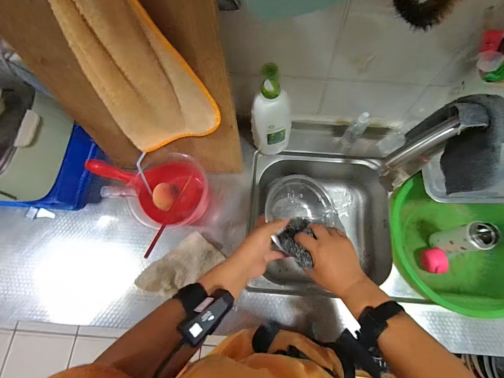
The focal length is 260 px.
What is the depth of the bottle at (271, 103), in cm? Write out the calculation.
Endpoints: (271, 62), (271, 154)
Real size ≈ 20.3 cm
Size in pixels = 154 - 62 = 92 px
Depth = focal length * real size / size in pixels = 260 * 20.3 / 92 = 57.4 cm
